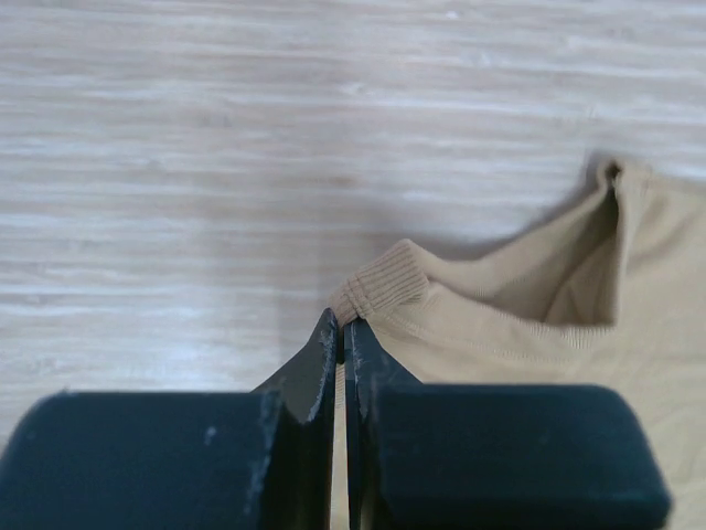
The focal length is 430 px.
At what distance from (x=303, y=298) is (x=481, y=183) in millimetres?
109

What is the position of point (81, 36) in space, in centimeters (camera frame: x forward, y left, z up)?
(20.0, 12.8, 10.8)

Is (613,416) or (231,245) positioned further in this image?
(231,245)

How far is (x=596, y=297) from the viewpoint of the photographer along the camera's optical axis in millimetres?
225

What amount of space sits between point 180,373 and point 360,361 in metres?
0.160

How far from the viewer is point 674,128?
0.225 metres

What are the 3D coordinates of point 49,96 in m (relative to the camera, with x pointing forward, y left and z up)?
(0.203, 0.144, 0.081)

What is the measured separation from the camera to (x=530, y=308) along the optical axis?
0.230 metres

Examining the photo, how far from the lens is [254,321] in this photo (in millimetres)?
223

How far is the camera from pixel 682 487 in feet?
0.823

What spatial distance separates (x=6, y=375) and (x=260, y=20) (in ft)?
0.716

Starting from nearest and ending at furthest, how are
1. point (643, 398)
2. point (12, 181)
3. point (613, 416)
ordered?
1. point (613, 416)
2. point (12, 181)
3. point (643, 398)

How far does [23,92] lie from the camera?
0.202m

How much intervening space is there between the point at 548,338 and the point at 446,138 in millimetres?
115

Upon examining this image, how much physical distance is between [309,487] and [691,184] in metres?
0.262

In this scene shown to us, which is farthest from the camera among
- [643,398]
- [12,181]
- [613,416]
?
[643,398]

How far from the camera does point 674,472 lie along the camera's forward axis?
24.9 cm

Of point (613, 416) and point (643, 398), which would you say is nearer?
point (613, 416)

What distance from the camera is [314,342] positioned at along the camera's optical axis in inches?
4.43

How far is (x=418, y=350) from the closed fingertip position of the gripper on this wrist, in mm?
81

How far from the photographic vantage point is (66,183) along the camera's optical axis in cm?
20.8

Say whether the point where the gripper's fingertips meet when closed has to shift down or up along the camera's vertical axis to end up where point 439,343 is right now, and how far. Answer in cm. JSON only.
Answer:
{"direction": "down", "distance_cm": 2.0}

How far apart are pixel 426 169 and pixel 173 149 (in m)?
0.125

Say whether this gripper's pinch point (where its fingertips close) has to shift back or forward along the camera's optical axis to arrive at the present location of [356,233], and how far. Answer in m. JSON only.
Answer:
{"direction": "forward", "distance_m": 0.072}

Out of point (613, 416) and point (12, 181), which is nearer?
point (613, 416)

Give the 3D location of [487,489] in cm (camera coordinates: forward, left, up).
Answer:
(2.9, -0.9, -1.5)

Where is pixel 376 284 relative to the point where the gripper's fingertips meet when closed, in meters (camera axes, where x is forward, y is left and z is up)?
(0.015, -0.012, 0.012)
